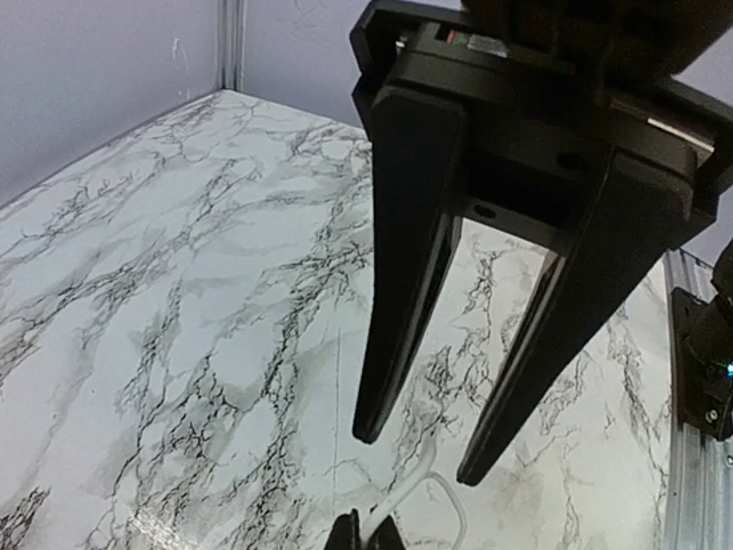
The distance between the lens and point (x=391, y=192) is 9.4 centimeters.
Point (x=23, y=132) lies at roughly 40.6 centimeters from the camera.
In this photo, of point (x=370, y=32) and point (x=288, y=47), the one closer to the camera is point (x=370, y=32).
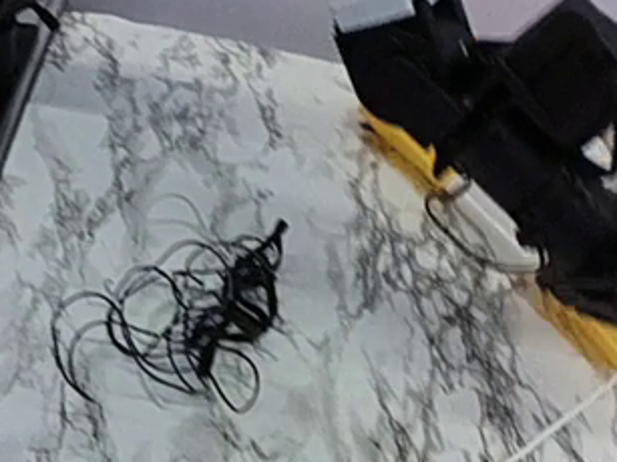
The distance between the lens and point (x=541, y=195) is 38.2 centimeters.
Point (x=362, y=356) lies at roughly 50.4 centimeters from the camera.
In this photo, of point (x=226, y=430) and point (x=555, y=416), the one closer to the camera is point (x=226, y=430).
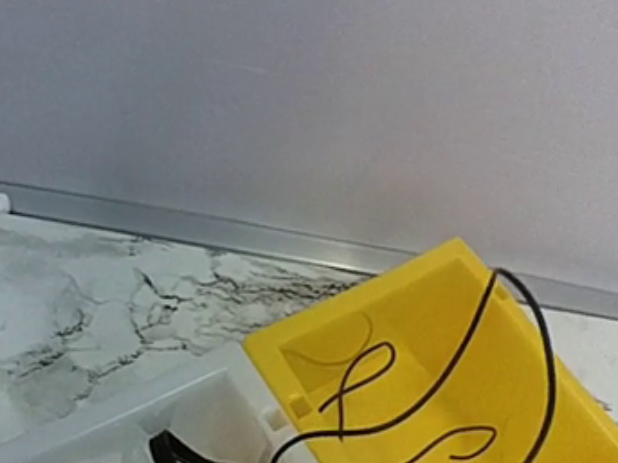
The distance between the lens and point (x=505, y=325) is 26.0 centimeters.
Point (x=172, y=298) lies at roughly 32.0 centimeters from the camera.
